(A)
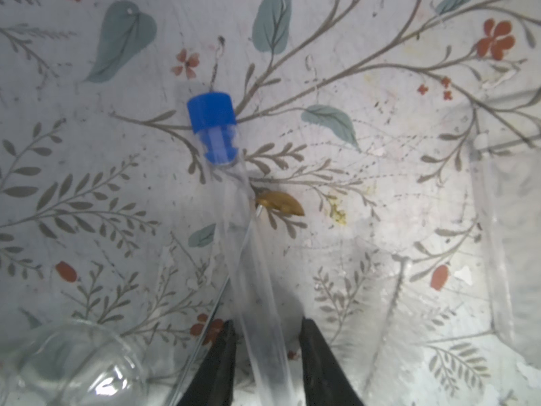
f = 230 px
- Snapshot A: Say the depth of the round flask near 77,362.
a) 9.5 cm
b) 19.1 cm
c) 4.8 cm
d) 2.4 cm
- a
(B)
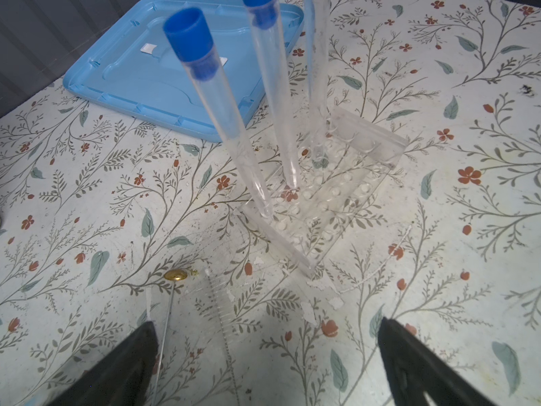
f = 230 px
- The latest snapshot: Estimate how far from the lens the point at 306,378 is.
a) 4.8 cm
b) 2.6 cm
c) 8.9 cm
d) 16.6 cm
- d
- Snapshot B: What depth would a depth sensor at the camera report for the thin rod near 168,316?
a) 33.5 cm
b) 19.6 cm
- b
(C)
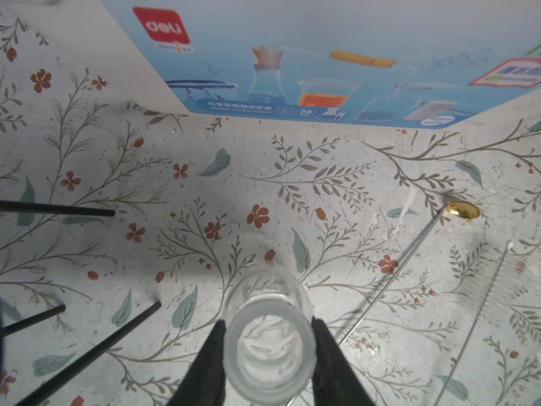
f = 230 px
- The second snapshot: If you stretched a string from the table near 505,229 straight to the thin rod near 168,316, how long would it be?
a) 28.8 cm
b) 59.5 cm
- a
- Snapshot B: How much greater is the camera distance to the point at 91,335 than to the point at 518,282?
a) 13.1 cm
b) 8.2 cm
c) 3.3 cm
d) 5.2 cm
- c
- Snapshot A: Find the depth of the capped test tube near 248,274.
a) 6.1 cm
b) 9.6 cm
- b
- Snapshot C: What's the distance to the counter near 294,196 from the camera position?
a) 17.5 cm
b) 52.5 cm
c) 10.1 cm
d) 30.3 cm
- a
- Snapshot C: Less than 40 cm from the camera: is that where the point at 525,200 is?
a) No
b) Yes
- b
